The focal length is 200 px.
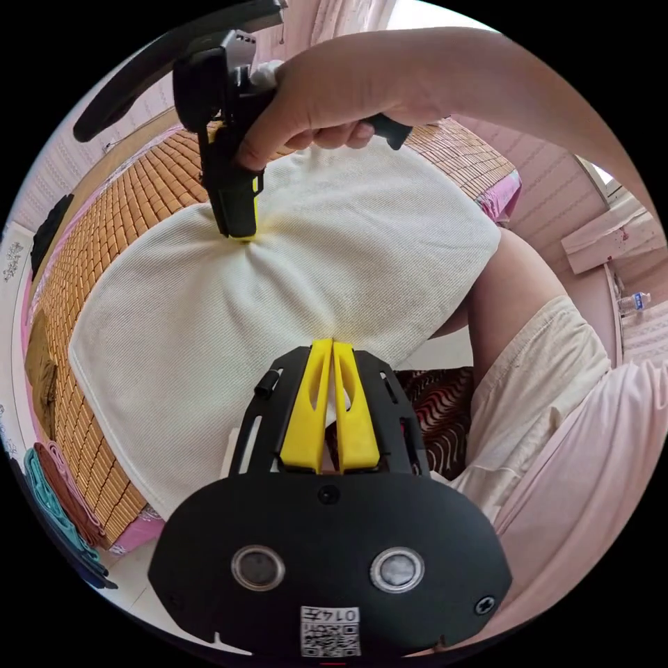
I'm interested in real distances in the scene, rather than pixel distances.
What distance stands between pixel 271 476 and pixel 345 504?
0.02 m

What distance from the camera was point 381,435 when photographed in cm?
6.7

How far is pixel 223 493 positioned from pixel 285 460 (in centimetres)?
2.4

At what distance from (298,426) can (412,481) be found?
0.04m

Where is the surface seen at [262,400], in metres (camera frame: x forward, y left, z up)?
(0.079, 0.031, -0.026)

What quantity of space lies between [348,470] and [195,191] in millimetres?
408

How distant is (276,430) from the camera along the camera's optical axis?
2.66 inches

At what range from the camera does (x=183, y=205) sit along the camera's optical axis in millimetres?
209

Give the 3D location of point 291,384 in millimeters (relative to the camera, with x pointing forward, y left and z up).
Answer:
(87, 20, -20)

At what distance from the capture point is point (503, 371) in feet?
0.53

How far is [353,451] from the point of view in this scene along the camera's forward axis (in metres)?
0.06

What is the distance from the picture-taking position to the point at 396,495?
0.04m

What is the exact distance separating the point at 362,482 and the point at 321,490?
0.040 feet

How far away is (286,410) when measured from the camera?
0.246ft

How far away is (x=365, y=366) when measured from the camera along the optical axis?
0.329 feet

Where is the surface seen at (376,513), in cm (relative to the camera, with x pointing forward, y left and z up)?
(4.0, -1.1, -4.7)

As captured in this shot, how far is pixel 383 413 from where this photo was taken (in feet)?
0.25
